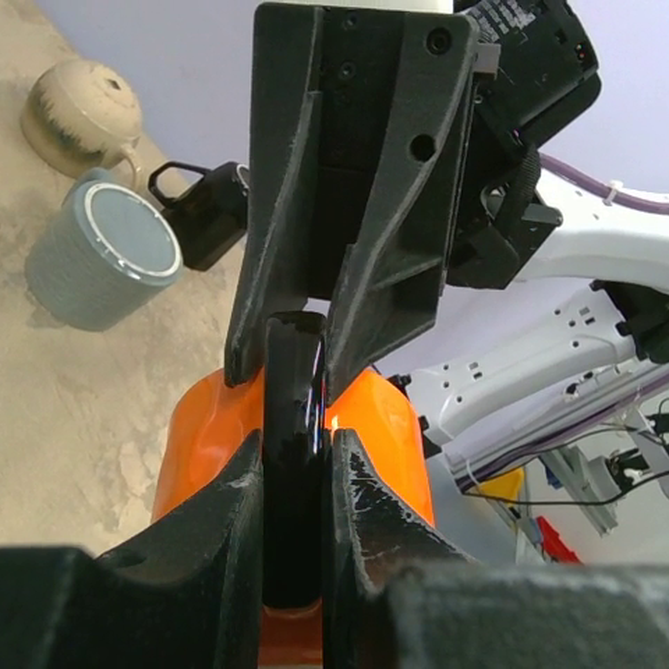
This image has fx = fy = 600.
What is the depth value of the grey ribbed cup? That's 44.4 cm.
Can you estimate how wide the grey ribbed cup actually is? Approximately 9.2 cm.
